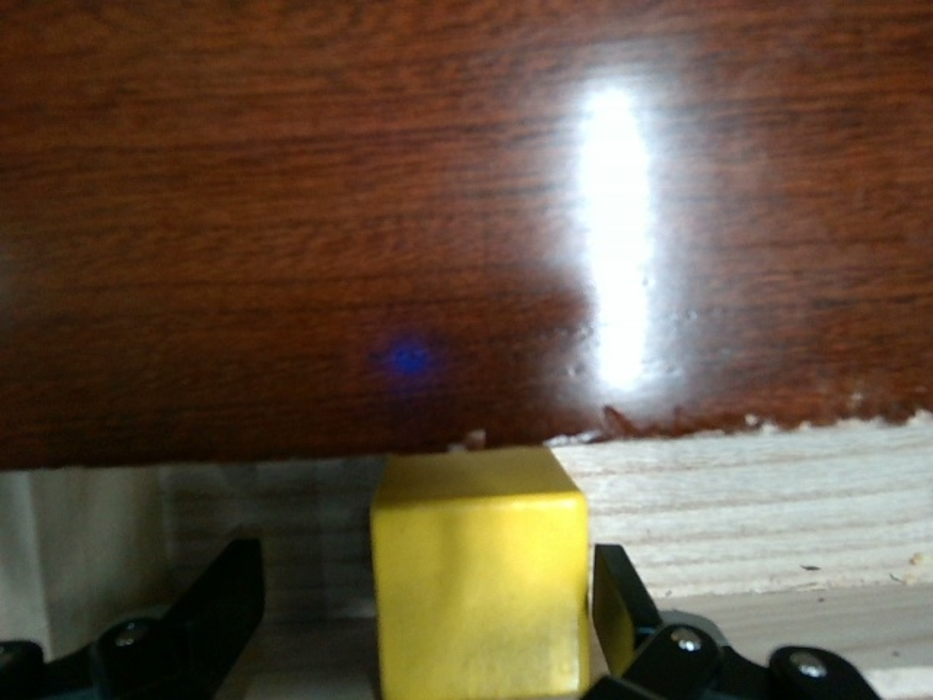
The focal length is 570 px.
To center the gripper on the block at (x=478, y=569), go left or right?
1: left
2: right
2
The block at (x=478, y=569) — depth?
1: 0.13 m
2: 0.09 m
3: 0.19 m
1
